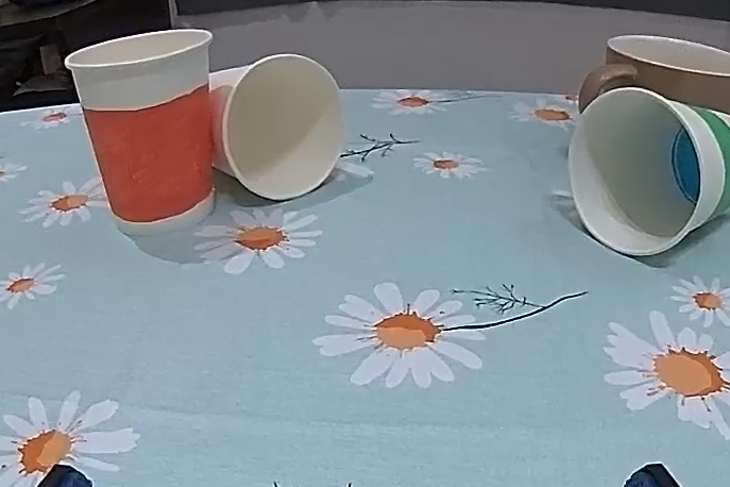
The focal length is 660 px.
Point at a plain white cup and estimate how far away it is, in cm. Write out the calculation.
Location: (281, 126)
Opposite edges: (278, 54), (282, 201)
Size in pixels = sqrt((282 - 278)^2 + (201 - 54)^2) = 147 px
Real size ≈ 7.6 cm
Distance from the camera = focal length * real size / size in pixels = 660 * 7.6 / 147 = 34.1 cm
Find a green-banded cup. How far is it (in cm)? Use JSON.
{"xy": [658, 169], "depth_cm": 28.8}
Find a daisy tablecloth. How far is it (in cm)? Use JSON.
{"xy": [410, 425], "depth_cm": 19.6}
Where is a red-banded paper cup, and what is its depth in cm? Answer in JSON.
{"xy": [146, 134], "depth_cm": 27.5}
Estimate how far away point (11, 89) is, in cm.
85.6
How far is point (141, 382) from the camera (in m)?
0.217
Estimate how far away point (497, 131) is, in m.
0.421
